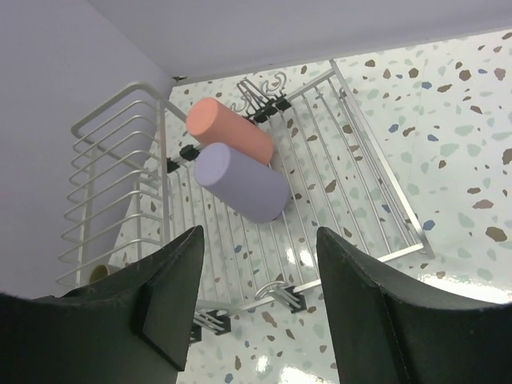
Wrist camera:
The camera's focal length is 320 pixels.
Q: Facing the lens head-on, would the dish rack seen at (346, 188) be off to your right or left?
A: left
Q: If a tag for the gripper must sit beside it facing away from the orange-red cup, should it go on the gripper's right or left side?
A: right
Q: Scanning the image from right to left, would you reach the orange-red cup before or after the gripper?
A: after
